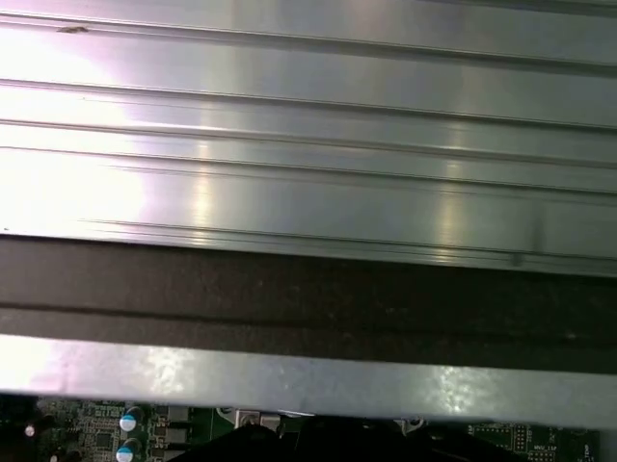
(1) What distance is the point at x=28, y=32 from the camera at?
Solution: Roughly 8.7 inches.
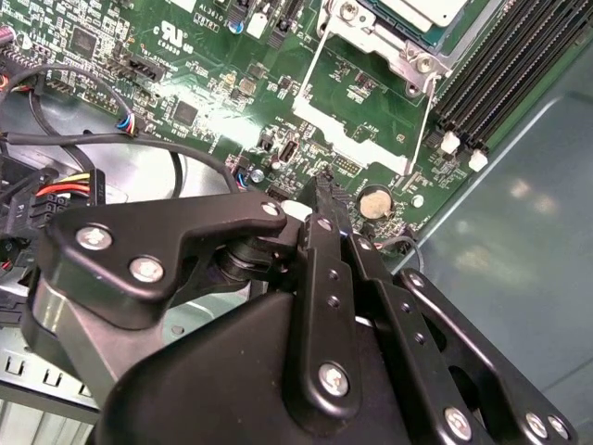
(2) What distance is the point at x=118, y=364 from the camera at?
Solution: Roughly 2.4 inches.
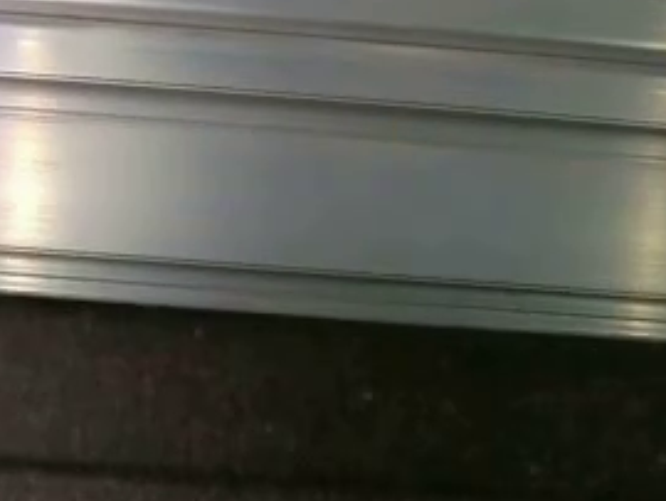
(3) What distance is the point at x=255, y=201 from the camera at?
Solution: Roughly 9.2 inches.
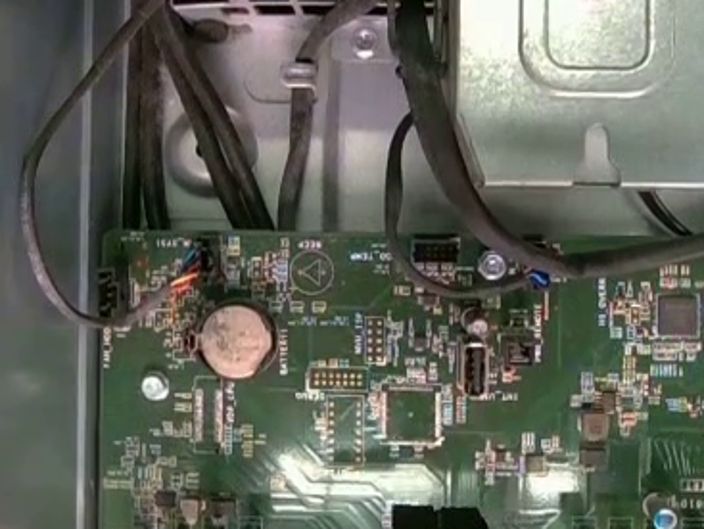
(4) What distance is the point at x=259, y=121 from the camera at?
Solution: Roughly 9.1 inches.
